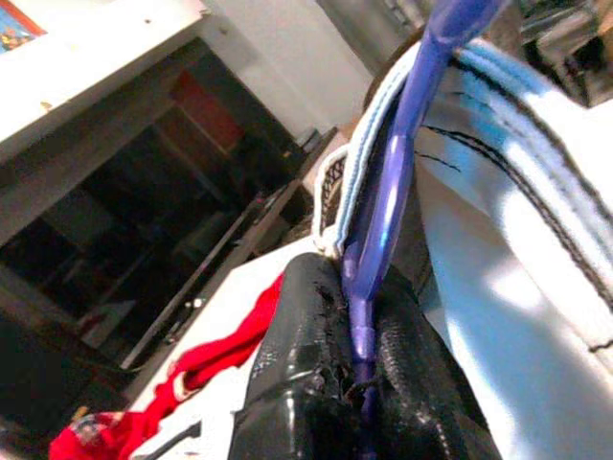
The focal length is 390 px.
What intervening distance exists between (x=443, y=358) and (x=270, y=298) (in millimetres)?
603

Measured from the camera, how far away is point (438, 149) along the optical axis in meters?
0.082

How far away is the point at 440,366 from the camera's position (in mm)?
61

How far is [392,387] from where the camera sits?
6.0 centimetres

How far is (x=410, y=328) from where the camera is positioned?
0.214ft

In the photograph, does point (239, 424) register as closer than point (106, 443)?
Yes

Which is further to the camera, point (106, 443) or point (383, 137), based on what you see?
point (106, 443)

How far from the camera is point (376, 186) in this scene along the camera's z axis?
7.1 cm

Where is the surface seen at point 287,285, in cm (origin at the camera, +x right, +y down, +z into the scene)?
(-0.4, 1.1, 7.6)

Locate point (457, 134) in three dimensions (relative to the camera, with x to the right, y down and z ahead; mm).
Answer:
(29, -18, 76)

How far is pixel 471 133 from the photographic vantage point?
0.074m

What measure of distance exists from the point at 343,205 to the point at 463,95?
0.029m

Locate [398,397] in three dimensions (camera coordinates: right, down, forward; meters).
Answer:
(0.014, 0.026, 0.059)

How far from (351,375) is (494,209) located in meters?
0.044

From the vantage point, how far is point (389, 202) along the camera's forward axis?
0.213ft

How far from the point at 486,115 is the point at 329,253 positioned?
0.039m

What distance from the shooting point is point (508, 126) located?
0.067 m

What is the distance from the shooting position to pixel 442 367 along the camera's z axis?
0.201ft

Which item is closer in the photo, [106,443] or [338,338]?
[338,338]
